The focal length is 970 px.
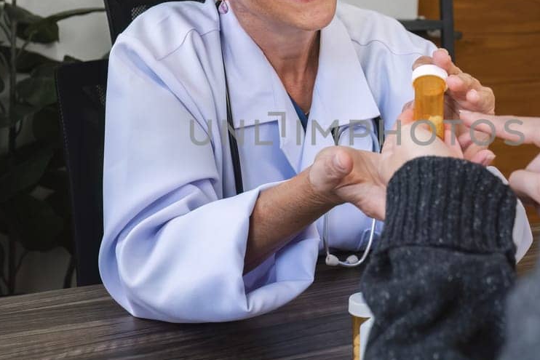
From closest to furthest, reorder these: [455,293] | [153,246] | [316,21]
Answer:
[455,293] < [153,246] < [316,21]

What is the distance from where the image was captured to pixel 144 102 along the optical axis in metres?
1.37

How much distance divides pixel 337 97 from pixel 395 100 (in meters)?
0.13

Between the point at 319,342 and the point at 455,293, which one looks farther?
the point at 319,342

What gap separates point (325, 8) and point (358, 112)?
18 cm

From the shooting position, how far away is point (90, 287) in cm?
126

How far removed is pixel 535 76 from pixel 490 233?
2.82 m

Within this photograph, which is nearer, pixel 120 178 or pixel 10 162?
pixel 120 178

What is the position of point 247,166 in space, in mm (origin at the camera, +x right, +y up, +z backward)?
(-34, 22, -1521)

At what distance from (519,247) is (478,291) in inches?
27.4

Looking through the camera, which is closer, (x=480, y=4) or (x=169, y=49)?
(x=169, y=49)

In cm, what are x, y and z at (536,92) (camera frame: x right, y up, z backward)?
(95, 31, -336)

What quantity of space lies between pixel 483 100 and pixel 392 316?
76 centimetres

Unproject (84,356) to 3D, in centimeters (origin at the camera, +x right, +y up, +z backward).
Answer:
(-19, -18, -100)

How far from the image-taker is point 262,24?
1578 mm

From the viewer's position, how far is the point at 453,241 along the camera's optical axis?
663 mm

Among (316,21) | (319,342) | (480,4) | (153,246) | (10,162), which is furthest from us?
(480,4)

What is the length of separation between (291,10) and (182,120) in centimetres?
29

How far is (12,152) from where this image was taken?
2552mm

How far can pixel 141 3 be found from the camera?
169 cm

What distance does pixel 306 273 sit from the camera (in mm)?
1205

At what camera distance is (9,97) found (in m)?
2.70

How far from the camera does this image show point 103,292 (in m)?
1.23
